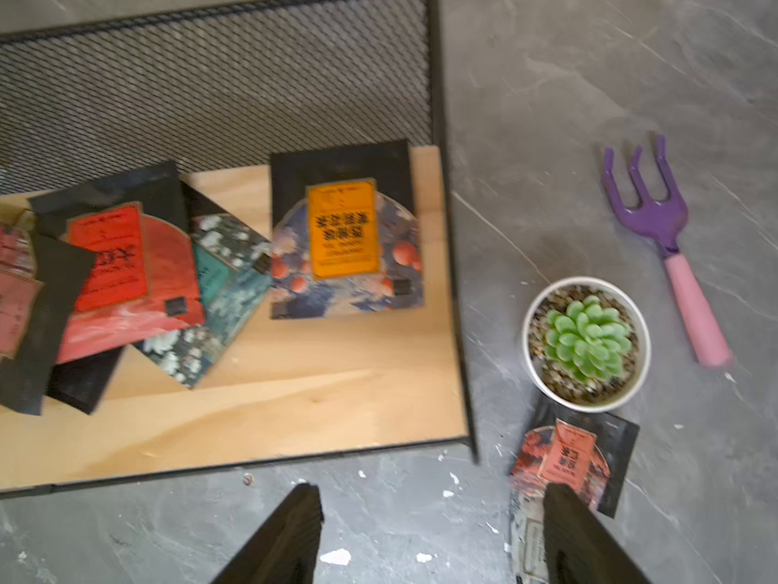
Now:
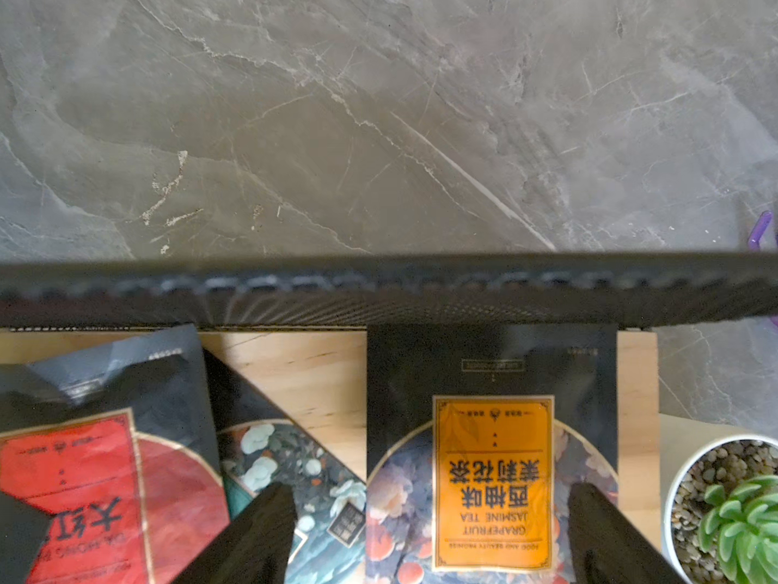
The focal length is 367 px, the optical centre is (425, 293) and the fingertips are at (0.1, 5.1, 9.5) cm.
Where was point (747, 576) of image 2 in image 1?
[580, 369]
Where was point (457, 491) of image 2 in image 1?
[321, 232]
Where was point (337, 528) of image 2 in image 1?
[256, 266]
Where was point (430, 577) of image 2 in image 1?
[310, 285]
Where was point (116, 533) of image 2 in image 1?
[130, 262]
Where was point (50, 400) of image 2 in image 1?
[97, 203]
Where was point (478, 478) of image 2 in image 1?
[332, 223]
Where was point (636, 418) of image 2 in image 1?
[428, 192]
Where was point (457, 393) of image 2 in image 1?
[319, 183]
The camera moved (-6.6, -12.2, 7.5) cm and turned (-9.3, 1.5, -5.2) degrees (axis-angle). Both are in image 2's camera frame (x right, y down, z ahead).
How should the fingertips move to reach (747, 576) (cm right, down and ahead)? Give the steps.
Match in image 1: (580, 369)
Lens distortion: small
With the camera's turn undone = (580, 369) rotated by (9.3, -1.5, 5.2) degrees = (561, 321)
Disparity in y = 321 - 576 = -255 px
Pixels from centre = 321 - 293 = 28 px
Depth = (focal length * move down - pixels from centre * move ahead) / disparity = (367 * (-12.2) - 28 * 7.5) / (-255) = (-4477.4 - 210) / (-255) = -4687.4 / (-255) = 18.4 cm
Right of the camera ≈ 16.2 cm
Down from the camera ≈ 13.3 cm
Offset = (right, down, depth) - fingertips = (16.2, 13.3, 18.4) - (0.1, 5.1, 9.5) = (16.1, 8.2, 8.9) cm
Between the fingers? no
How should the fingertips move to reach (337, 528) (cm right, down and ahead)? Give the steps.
Match in image 1: (256, 266)
Lens distortion: small
With the camera's turn undone = (256, 266) rotated by (9.3, -1.5, 5.2) degrees = (245, 188)
Disparity in y = 188 - 528 = -340 px
Pixels from centre = 188 - 293 = -105 px
Depth = (focal length * move down - pixels from centre * move ahead) / disparity = (367 * (-12.2) - (-105) * 7.5) / (-340) = (-4477.4 - (-787.5)) / (-340) = -3689.9 / (-340) = 10.9 cm
Right of the camera ≈ -2.6 cm
Down from the camera ≈ 6.5 cm
Offset = (right, down, depth) - fingertips = (-2.6, 6.5, 10.9) - (0.1, 5.1, 9.5) = (-2.7, 1.4, 1.4) cm
Between the fingers? no
